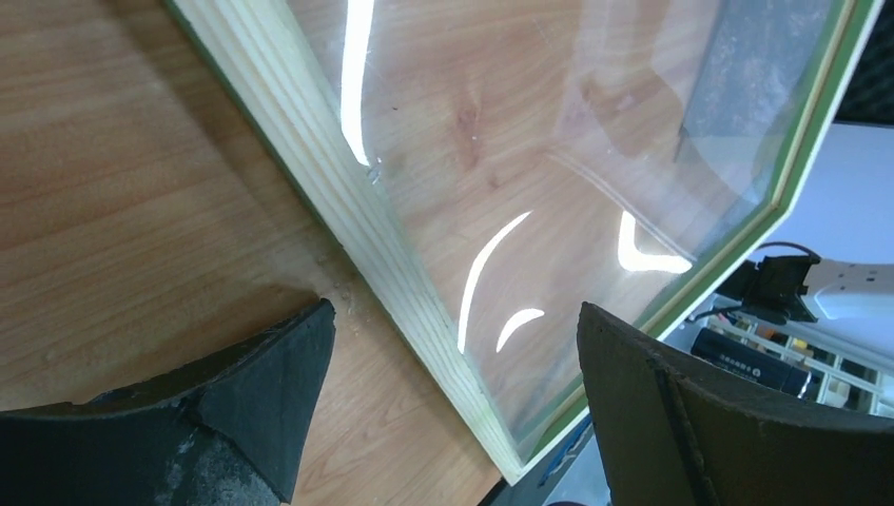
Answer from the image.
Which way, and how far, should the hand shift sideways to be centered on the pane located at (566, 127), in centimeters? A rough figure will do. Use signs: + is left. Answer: -6
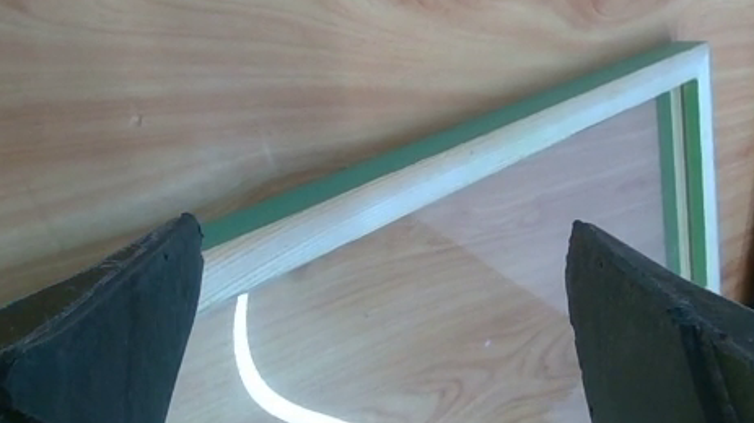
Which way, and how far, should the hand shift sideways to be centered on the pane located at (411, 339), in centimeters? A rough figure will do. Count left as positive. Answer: -1
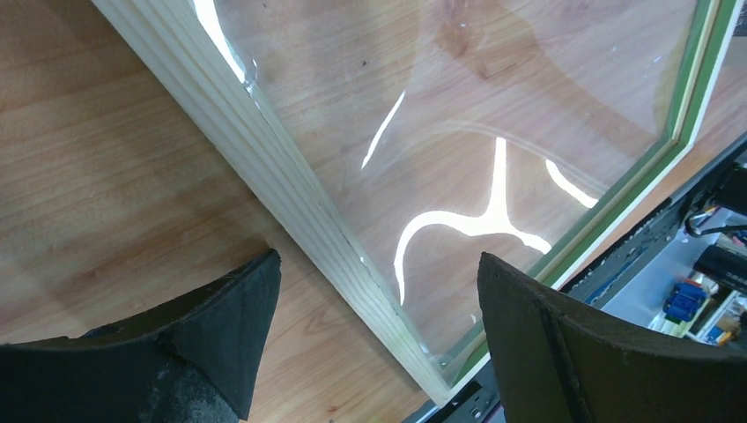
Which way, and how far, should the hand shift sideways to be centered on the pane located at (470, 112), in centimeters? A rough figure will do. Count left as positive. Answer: -4
